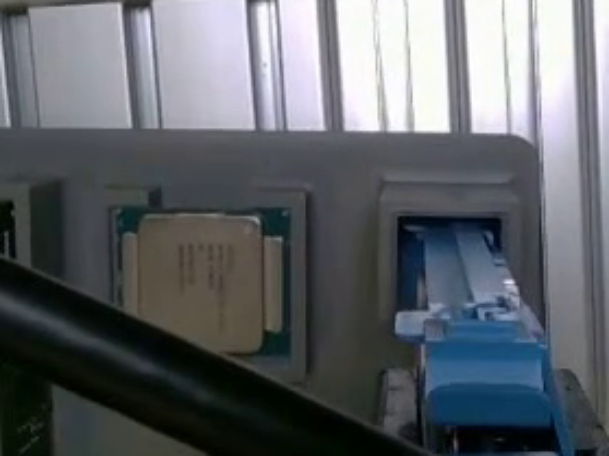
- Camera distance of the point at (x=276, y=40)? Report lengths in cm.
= 27.1
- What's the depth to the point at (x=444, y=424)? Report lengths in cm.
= 11.7
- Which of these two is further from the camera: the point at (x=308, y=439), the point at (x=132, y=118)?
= point at (x=132, y=118)
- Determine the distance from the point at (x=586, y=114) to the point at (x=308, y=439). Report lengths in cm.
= 21.4
